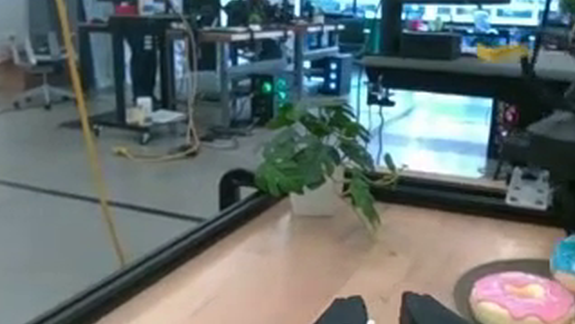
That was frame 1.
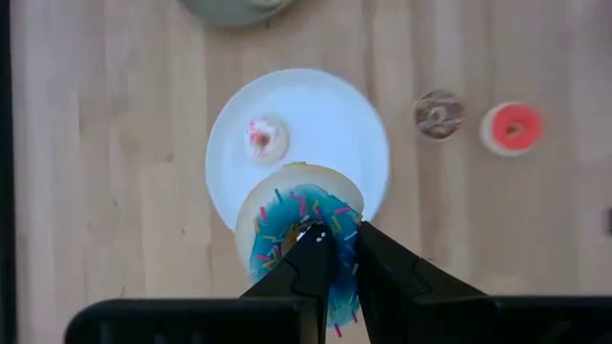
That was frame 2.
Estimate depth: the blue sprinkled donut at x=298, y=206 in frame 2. 0.10 m.
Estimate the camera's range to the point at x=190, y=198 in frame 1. 3.08 m.
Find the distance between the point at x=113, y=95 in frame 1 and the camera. 4.77 m.
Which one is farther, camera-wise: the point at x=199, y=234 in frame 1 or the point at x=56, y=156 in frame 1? The point at x=56, y=156 in frame 1.
